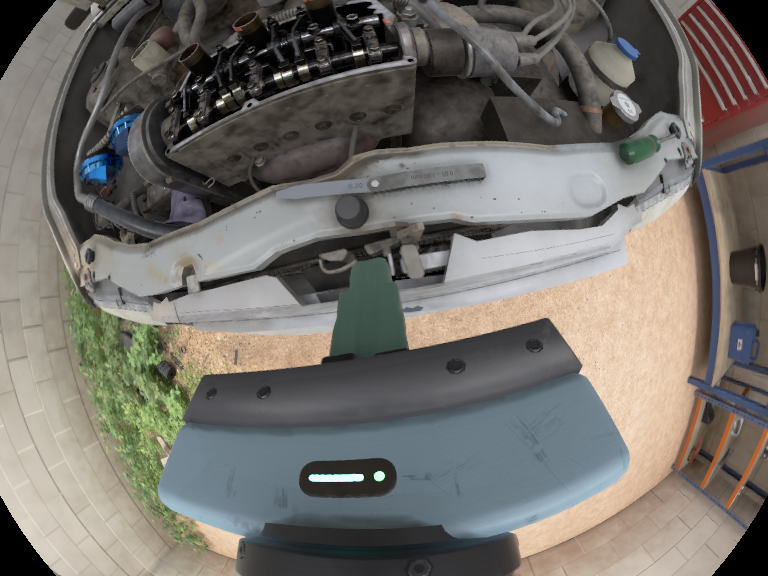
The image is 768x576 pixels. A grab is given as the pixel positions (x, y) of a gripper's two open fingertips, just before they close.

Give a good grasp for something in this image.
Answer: [[332, 230], [374, 197]]

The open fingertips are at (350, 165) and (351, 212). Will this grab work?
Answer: No

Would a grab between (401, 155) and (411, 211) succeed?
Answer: Yes

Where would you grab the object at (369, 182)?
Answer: [[392, 160], [393, 208]]

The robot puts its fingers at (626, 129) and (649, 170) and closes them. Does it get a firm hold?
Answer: Yes

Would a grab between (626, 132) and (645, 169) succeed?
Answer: Yes

